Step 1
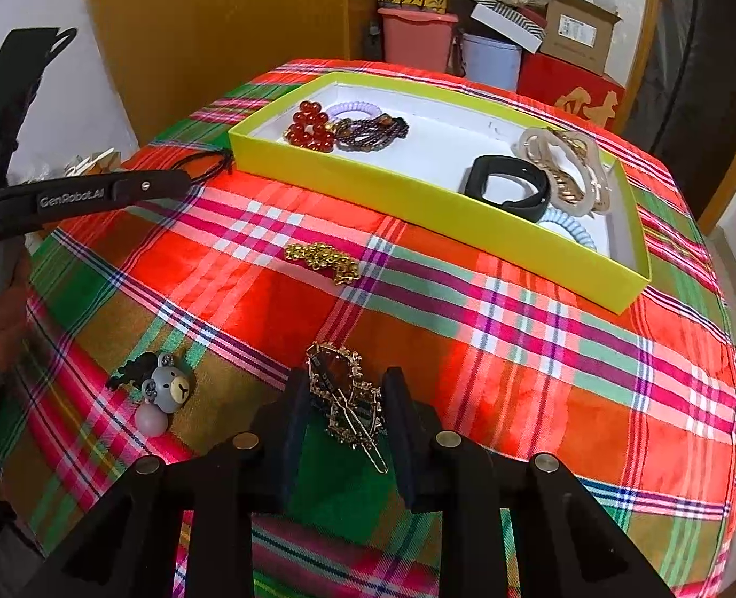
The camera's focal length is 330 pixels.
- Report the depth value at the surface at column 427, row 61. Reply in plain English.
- The distance from the camera to the surface at column 427, row 61 is 0.756 m.
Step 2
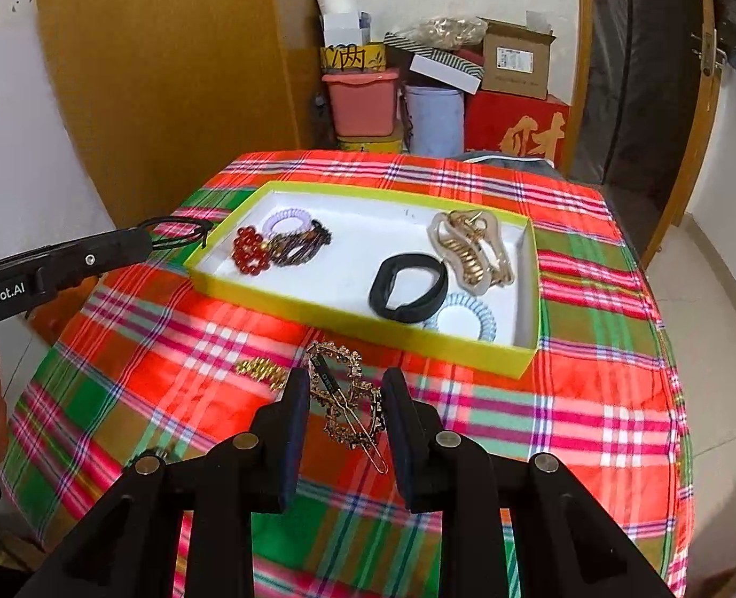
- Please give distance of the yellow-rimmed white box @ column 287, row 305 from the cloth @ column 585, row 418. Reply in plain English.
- The distance separating the yellow-rimmed white box @ column 287, row 305 and the cloth @ column 585, row 418 is roughly 0.226 m.
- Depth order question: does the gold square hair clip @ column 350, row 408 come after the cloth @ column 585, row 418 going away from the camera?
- No.
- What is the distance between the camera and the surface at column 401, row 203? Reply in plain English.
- The camera sees the surface at column 401, row 203 at a depth of 0.313 m.
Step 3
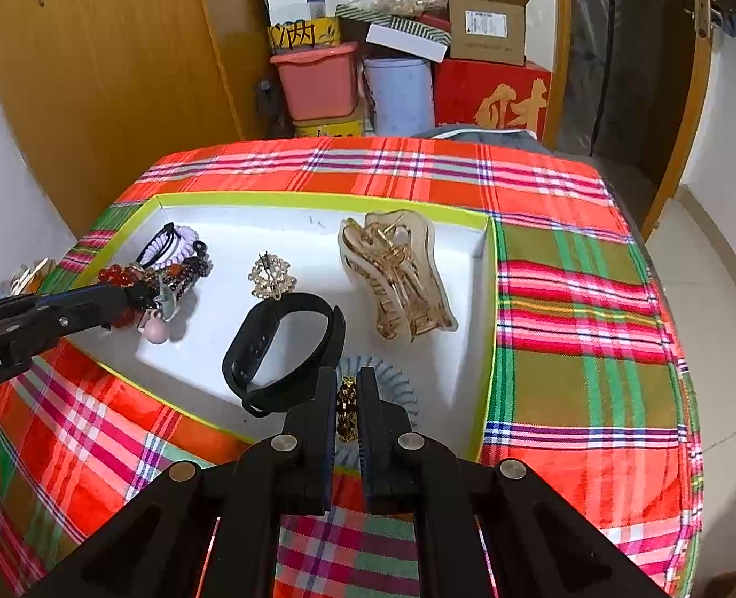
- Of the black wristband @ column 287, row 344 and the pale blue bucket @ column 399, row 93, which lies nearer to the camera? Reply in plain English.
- In the depth comparison of the black wristband @ column 287, row 344 and the pale blue bucket @ column 399, row 93, the closer one is the black wristband.
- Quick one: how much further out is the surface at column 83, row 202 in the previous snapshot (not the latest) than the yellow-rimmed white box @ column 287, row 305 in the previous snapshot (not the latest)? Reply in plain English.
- Subtracting the depth of the yellow-rimmed white box @ column 287, row 305 in the previous snapshot (not the latest) from that of the surface at column 83, row 202 in the previous snapshot (not the latest) gives 0.566 m.
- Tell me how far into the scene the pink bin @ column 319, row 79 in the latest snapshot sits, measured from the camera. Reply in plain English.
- The pink bin @ column 319, row 79 in the latest snapshot sits 0.714 m from the camera.
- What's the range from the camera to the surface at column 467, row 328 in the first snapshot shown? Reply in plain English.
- The surface at column 467, row 328 in the first snapshot shown appears at a camera distance of 0.148 m.
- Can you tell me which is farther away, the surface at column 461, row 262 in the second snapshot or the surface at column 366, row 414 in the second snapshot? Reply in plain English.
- Looking at the surface at column 461, row 262 in the second snapshot and the surface at column 366, row 414 in the second snapshot, the one further back is the surface at column 461, row 262 in the second snapshot.
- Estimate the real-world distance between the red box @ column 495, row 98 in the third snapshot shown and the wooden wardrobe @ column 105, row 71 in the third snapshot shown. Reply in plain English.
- Taking depth into account, the red box @ column 495, row 98 in the third snapshot shown and the wooden wardrobe @ column 105, row 71 in the third snapshot shown are 1.078 m apart.
